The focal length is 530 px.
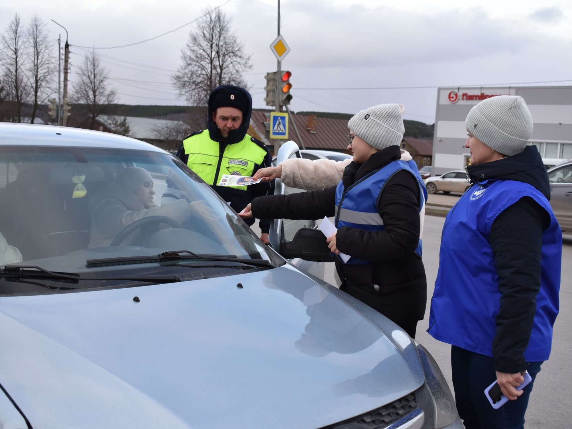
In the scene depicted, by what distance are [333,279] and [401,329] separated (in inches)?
168

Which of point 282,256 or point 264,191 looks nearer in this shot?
point 282,256

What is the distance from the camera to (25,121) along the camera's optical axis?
184 feet

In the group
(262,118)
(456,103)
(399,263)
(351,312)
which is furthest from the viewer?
(262,118)

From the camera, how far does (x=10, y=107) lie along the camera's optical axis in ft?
176

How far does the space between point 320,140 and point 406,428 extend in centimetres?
6256

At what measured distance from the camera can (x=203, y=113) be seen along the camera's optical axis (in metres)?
43.6

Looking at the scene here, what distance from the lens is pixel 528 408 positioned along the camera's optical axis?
3.49 meters

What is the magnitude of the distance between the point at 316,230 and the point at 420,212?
528mm

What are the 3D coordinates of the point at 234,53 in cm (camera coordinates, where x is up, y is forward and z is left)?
(1384, 4583, 447)

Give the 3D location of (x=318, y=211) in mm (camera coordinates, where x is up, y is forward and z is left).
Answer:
(15, 3118, -189)

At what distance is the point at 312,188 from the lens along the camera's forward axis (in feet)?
11.1

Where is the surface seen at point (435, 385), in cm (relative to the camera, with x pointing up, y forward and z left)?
(-61, 190, -53)

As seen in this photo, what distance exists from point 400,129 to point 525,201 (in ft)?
2.76

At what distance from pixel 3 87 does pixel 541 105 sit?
53.7m

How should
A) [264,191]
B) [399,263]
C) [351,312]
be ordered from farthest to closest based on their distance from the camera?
1. [264,191]
2. [399,263]
3. [351,312]

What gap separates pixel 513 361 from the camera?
1895mm

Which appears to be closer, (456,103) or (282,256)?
(282,256)

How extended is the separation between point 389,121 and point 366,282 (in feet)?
2.60

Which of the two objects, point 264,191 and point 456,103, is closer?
point 264,191

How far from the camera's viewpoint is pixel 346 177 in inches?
106

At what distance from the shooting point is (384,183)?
250cm

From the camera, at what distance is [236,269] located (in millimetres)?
2268
